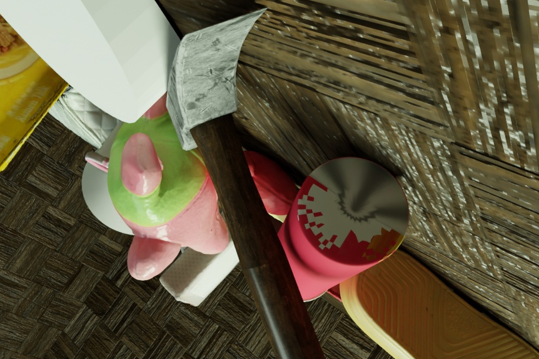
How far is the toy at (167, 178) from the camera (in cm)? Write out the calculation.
Edge pixels: (159, 99), (217, 253)
True size ≈ 16.3 cm
Size in the image = sqrt((217 - 159)^2 + (253 - 99)^2) = 165 px
Focal length ≈ 570 px
Depth = focal length * true size / size in the image = 570 * 16.3 / 165 = 56.3 cm
